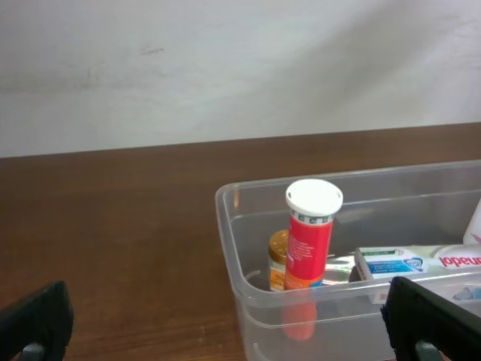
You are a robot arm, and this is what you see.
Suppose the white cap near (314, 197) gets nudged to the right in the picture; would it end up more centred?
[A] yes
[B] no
B
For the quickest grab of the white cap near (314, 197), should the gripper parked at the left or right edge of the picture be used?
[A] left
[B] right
B
